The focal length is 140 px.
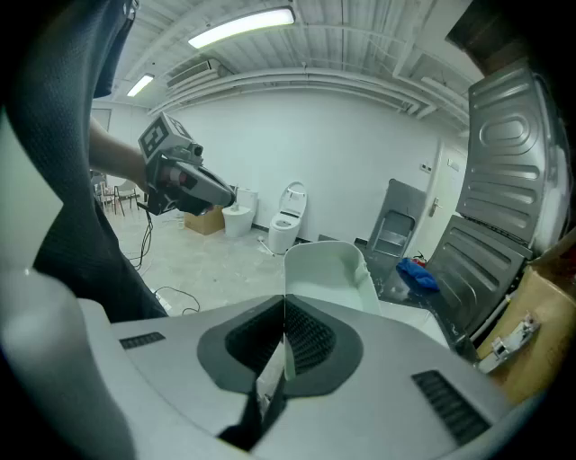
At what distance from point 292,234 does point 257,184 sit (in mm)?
1071

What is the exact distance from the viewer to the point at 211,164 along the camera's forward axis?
2.351 meters

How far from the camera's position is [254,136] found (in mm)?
2003

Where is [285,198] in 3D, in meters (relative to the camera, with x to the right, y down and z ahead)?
(-0.028, -0.488, 2.142)

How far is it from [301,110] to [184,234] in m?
2.668

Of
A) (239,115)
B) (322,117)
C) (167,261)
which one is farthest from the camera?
(239,115)

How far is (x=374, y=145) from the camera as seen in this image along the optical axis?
63.93 inches

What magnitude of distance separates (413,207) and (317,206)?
147.3cm

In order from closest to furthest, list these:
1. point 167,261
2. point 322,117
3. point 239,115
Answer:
point 167,261, point 322,117, point 239,115

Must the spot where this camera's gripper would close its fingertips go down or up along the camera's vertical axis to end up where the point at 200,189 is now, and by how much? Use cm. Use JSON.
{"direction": "up", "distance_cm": 11.3}

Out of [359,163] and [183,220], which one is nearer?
[359,163]

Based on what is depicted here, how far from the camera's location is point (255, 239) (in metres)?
2.176

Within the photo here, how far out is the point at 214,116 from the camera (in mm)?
2016

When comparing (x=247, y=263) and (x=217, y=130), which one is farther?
(x=217, y=130)

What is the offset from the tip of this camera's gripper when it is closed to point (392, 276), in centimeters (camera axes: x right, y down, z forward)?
(35.4, 10.5, 26.2)

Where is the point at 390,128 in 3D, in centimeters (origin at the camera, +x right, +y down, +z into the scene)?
(153.2, -150.4, 145.9)

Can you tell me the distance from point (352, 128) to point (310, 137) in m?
0.654

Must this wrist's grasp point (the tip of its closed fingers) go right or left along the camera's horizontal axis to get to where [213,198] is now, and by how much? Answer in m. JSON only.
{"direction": "left", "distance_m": 0.106}

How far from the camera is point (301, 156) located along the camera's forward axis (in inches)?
76.75

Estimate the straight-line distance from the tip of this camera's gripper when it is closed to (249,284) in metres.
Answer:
1.369

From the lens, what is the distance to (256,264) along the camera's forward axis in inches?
64.08

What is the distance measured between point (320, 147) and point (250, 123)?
4.188ft

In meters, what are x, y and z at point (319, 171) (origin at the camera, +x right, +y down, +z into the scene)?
(0.481, -0.877, 1.954)

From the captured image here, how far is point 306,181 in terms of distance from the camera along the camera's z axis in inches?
80.45

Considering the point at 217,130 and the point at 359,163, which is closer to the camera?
the point at 359,163

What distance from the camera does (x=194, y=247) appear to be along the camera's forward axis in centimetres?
162.8

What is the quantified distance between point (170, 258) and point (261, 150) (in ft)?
6.756
